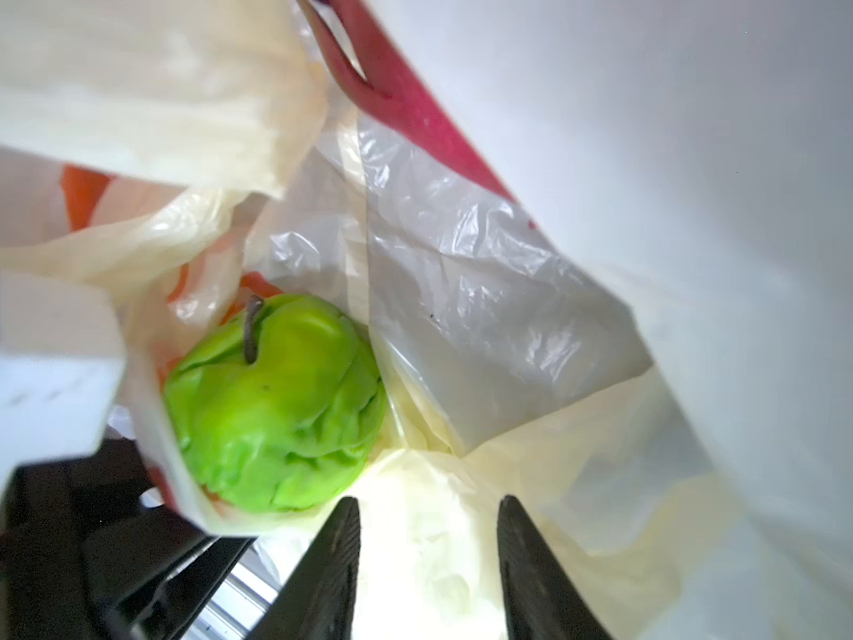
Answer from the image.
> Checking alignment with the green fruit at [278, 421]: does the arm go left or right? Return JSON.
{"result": "left"}
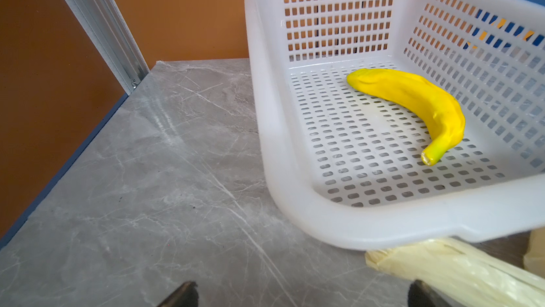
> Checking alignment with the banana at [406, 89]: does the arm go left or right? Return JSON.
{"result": "right"}
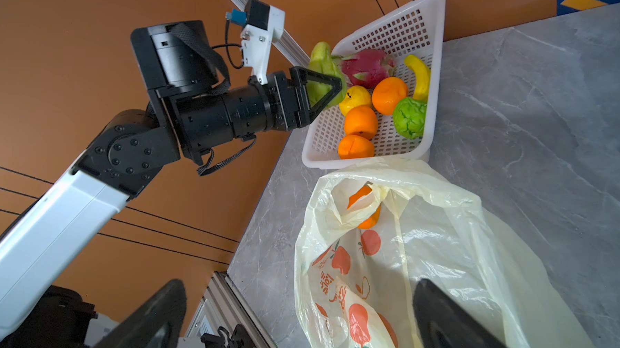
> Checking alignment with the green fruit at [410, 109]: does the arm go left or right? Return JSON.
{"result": "right"}
